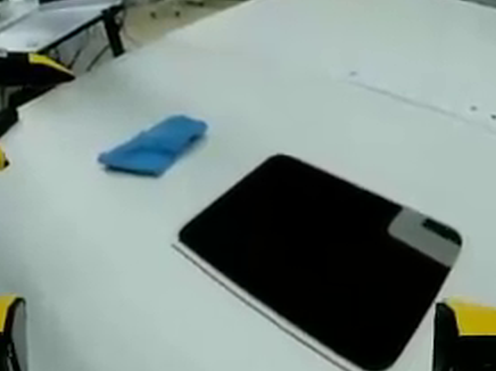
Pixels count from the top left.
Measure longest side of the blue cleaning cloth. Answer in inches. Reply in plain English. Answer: Looks like 4.9 in.
